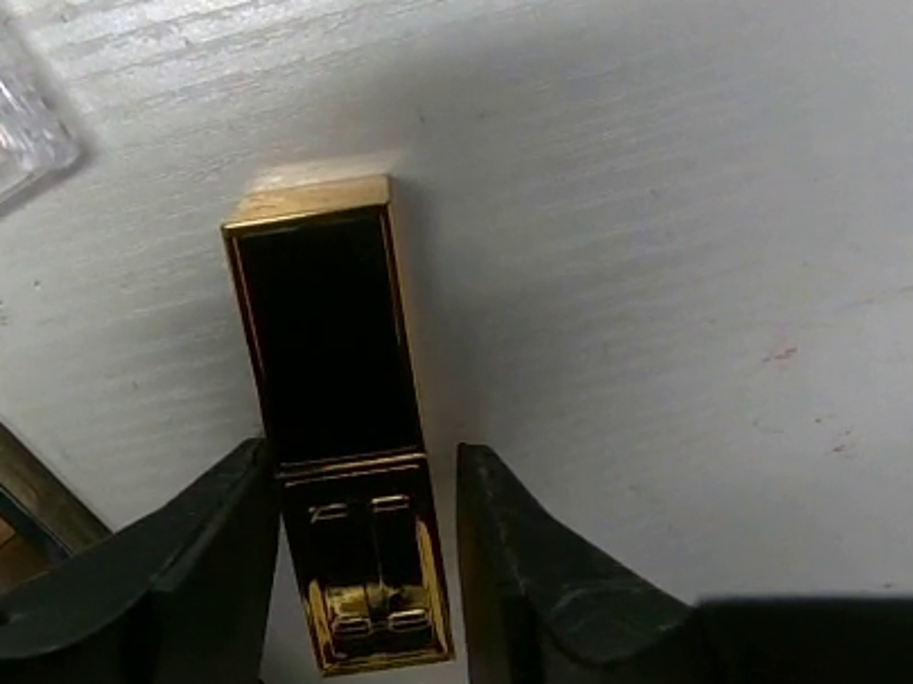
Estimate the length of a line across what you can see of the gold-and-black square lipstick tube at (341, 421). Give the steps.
Real size ~ 2.2 cm
Edge pixels: (266, 432), (418, 410)
Apparent size = sqrt((418 - 266)**2 + (432 - 410)**2) = 154 px
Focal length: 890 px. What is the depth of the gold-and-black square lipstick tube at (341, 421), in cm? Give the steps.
Depth = focal length * real size / apparent size = 890 * 2.2 / 154 = 12.7 cm
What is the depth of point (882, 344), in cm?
14.6
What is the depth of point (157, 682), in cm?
7.8
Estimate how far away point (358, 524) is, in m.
0.135
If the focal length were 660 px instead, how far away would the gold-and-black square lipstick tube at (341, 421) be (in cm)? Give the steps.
Depth = focal length * real size / apparent size = 660 * 2.2 / 154 = 9.4 cm
